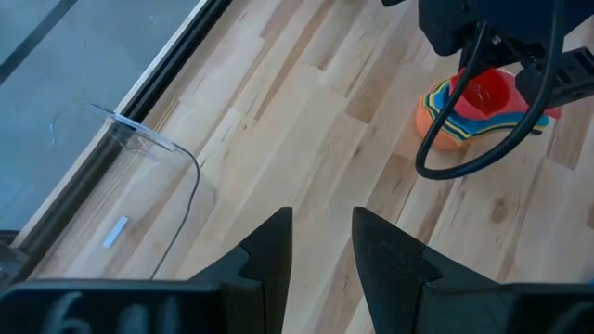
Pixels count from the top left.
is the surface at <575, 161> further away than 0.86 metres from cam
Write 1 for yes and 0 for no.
0

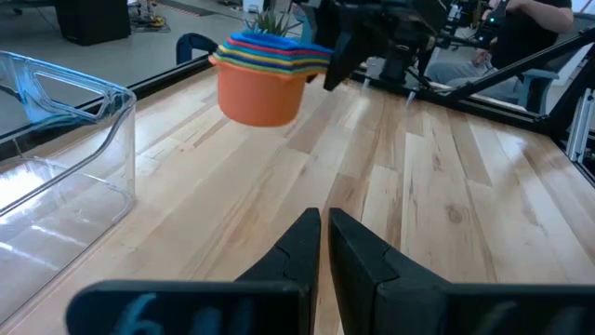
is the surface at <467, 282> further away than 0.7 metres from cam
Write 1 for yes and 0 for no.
0

